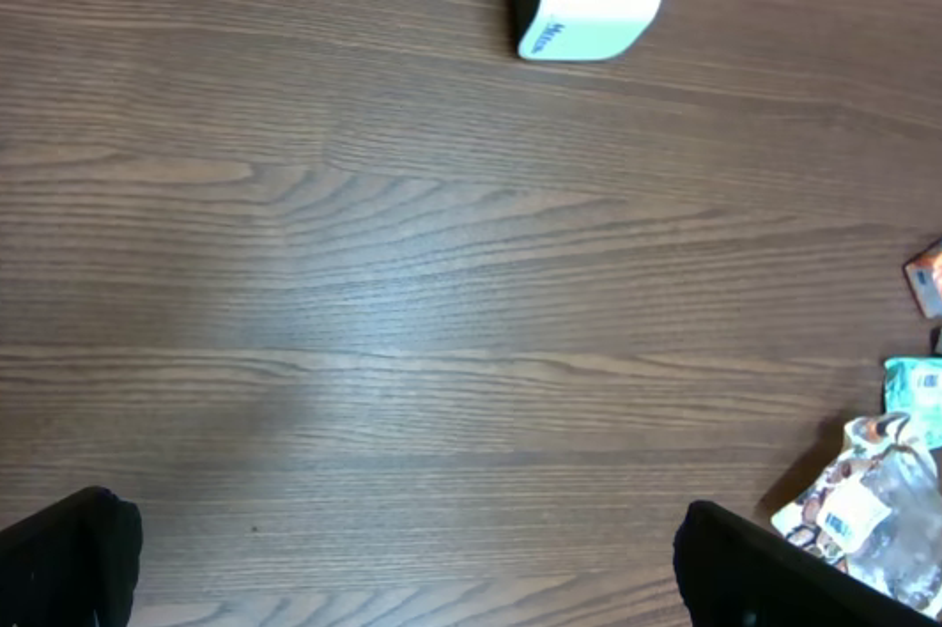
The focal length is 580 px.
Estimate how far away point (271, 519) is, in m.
0.377
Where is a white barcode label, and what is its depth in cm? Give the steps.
Pixel: (852, 512)
Endpoints: (831, 492), (870, 534)
Size in pixels = sqrt((870 - 831)**2 + (534 - 492)**2) = 57 px
True size ~ 4.4 cm
Distance from the camera = focal length * true size / size in pixels = 580 * 4.4 / 57 = 44.8 cm
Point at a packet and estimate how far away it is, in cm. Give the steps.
Pixel: (926, 381)
Endpoints: (926, 358), (926, 445)
Size in pixels = 445 - 358 = 87 px
True size ~ 7.3 cm
Distance from the camera = focal length * true size / size in pixels = 580 * 7.3 / 87 = 48.7 cm
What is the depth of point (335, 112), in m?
0.394
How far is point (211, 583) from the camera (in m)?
0.368
